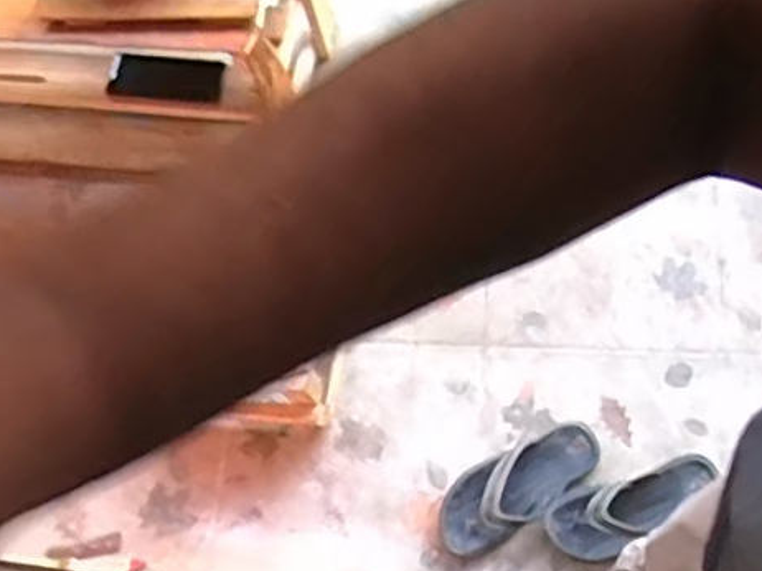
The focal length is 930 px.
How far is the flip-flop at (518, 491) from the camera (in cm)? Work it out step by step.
Edges: (438, 539), (594, 435)
Real size ≈ 28.0 cm
Size in the image = √((594 − 438)² + (539 − 435)²) = 187 px
Distance = focal length × real size ÷ size in the image = 930 × 28.0 ÷ 187 = 139.3 cm
